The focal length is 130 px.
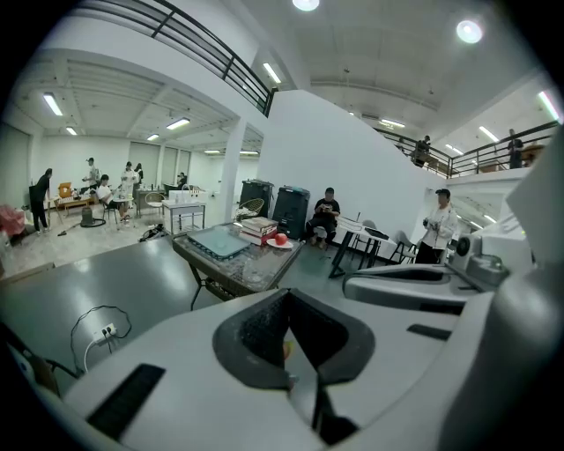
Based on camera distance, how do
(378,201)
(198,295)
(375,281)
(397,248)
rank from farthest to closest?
(378,201)
(397,248)
(198,295)
(375,281)

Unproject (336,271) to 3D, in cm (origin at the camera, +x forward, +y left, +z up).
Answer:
(182.8, -76.9, -68.1)

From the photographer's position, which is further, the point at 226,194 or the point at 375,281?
the point at 226,194

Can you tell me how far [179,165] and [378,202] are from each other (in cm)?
723.1

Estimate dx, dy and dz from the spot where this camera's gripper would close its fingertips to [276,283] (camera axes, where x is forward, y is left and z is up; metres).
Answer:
(0.442, 0.041, -0.198)

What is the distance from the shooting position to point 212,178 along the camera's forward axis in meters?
5.781

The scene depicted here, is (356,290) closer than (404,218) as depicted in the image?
Yes

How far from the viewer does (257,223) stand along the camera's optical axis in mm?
863

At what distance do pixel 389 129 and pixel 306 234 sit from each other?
7.055 m

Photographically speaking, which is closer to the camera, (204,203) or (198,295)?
(198,295)

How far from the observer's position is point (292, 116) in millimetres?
2757

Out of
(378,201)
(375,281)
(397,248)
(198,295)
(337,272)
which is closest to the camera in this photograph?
(375,281)

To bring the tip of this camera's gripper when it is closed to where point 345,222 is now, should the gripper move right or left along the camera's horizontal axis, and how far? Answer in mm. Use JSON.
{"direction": "right", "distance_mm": 742}

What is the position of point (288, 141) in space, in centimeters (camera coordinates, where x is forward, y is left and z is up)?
(291.6, -11.4, 204.7)

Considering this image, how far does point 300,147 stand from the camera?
2.839 m

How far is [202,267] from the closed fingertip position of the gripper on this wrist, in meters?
0.573

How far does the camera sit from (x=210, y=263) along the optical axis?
537 millimetres

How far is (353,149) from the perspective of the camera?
244.2 centimetres

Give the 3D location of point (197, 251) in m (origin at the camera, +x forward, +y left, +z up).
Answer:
(0.601, 0.436, -0.132)

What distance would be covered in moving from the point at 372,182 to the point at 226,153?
10.317 ft

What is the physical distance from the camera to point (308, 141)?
2.744 meters

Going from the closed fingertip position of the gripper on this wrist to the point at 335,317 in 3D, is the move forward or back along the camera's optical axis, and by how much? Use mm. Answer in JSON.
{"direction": "back", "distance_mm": 37}

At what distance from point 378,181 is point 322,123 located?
1.809 meters

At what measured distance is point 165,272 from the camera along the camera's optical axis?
1.154m

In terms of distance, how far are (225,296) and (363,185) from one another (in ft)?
9.847

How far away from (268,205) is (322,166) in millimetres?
1498

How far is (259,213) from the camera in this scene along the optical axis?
275.9 cm
